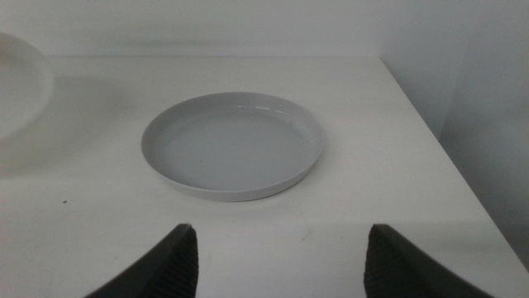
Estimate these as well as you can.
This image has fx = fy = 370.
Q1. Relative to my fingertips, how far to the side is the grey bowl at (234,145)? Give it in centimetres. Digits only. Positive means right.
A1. -4.1

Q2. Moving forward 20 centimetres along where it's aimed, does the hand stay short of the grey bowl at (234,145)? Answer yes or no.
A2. Yes.

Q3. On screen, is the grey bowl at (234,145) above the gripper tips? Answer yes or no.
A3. Yes.

